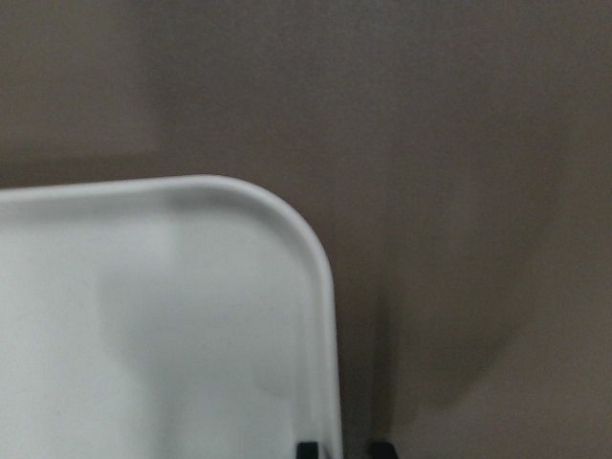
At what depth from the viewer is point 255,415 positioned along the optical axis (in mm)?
145

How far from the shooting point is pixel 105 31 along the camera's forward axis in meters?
0.119

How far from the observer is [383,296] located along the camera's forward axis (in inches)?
5.46

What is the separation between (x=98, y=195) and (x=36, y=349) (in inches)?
2.15

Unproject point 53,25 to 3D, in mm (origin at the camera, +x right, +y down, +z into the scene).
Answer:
(-69, -55, 119)

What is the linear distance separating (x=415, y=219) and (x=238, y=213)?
5.3 cm

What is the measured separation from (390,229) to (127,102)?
0.084 meters

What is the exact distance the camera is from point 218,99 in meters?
0.124

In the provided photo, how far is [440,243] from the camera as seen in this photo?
0.440 ft

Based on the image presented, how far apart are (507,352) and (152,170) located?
12.5cm

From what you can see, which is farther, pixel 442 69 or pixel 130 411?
pixel 130 411

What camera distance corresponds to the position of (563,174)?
0.129 m

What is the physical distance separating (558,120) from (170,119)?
0.110m

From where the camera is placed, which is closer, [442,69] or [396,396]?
[442,69]

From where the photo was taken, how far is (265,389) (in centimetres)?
14.3

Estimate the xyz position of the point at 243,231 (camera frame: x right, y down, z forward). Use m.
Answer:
(-0.019, 0.001, 0.134)

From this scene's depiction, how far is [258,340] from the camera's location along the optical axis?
0.140 m

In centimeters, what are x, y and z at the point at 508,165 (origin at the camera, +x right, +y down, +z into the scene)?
(5.8, -1.8, 12.8)

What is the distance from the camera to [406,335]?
14.2 cm

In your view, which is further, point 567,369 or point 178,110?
point 567,369
